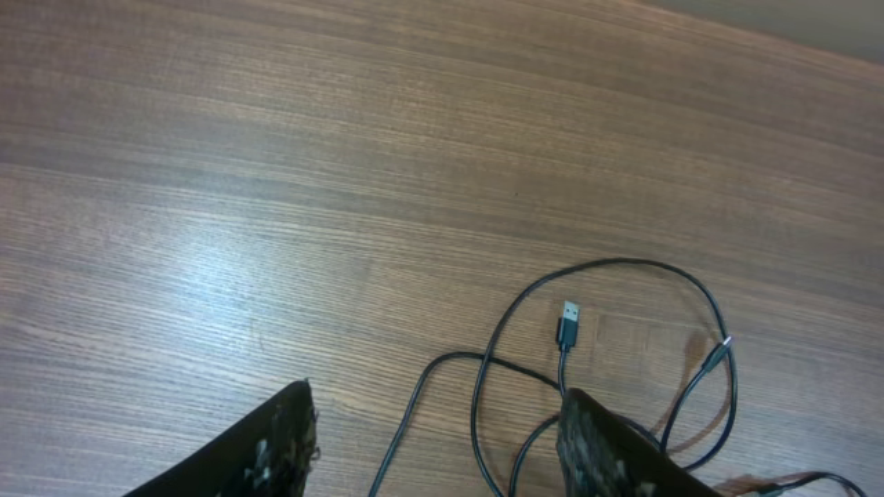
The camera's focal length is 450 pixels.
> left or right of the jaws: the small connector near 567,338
Right.
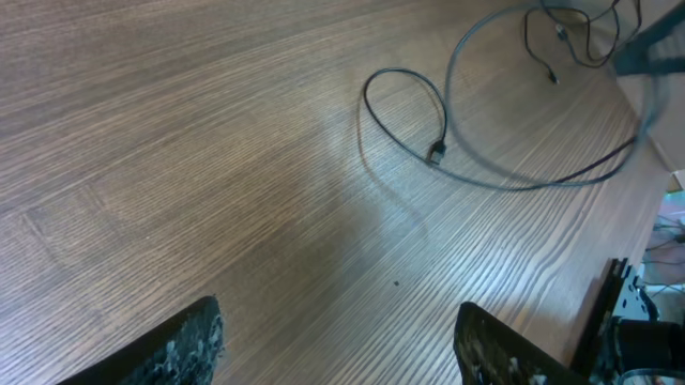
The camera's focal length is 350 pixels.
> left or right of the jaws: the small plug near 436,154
Right.
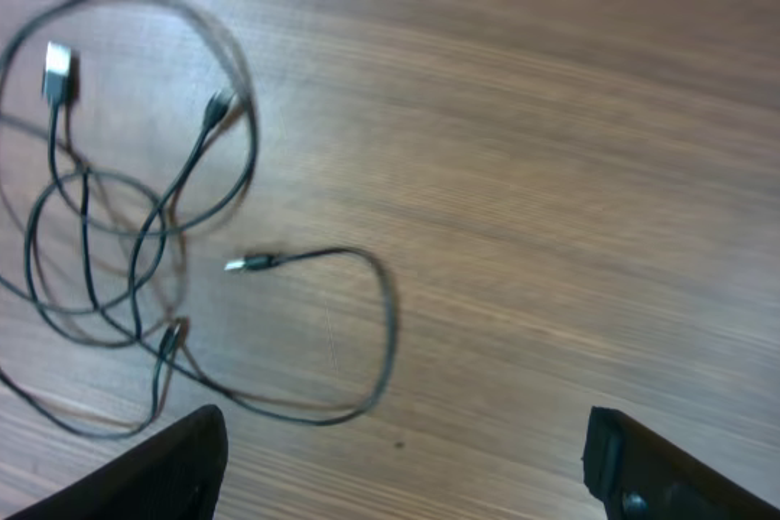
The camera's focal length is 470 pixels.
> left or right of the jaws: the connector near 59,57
Left.
